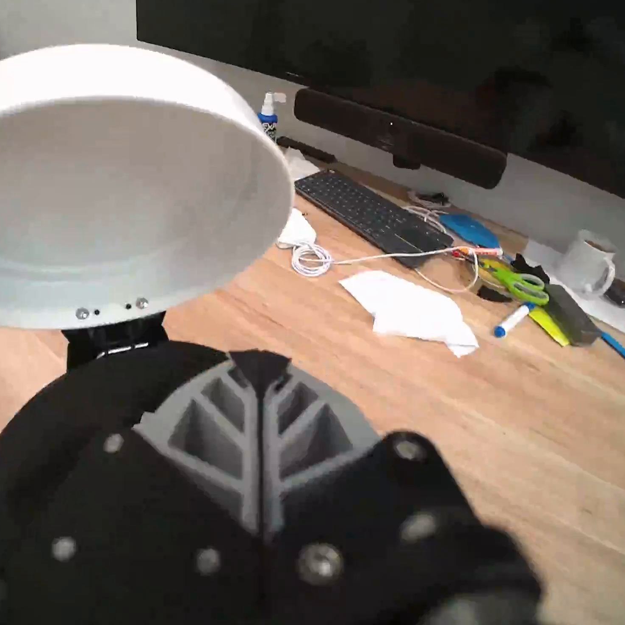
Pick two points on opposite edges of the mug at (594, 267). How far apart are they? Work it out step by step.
True span ≈ 9.9 cm
Opposite edges: (567, 250), (613, 279)
Apparent span = √((613 - 567)² + (279 - 250)²) = 54 px
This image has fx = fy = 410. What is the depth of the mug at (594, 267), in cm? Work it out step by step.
Distance = focal length · true span / apparent span = 410 · 9.9 / 54 = 75.2 cm
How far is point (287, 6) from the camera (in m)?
0.849
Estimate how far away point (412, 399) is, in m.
0.515
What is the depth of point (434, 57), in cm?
72.3
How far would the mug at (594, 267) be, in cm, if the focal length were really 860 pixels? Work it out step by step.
Distance = focal length · true span / apparent span = 860 · 9.9 / 54 = 157.7 cm
